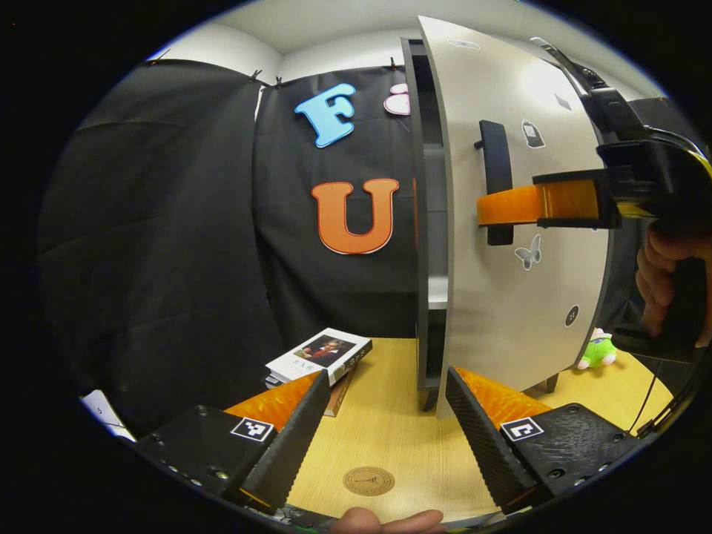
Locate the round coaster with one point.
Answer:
(368, 480)

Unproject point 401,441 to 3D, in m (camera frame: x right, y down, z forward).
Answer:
(0.075, 0.412, 0.359)

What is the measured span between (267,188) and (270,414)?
3.024 feet

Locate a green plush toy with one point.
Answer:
(598,350)

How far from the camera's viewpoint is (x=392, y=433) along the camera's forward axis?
1.269 feet

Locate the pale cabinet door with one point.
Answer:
[513, 307]

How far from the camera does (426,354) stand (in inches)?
15.27

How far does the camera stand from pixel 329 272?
2.830 ft

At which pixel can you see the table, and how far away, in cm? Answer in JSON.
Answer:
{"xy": [389, 430], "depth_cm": 39.8}

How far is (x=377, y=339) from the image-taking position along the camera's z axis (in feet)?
2.736

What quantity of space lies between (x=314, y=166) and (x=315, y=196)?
13.7cm

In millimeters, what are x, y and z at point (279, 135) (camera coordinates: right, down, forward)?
(-339, -603, 799)

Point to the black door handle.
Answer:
[496, 182]

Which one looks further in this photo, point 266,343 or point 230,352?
point 266,343

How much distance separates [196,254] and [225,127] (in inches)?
21.30

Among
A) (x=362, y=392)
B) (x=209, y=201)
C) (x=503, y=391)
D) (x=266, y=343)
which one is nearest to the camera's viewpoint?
(x=503, y=391)

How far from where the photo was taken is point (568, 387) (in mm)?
344

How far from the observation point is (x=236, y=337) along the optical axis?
0.810m

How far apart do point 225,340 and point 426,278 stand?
808 millimetres

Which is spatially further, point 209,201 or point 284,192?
point 284,192

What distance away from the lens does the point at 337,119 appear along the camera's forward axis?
754 millimetres

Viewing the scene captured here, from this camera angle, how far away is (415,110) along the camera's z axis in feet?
0.926
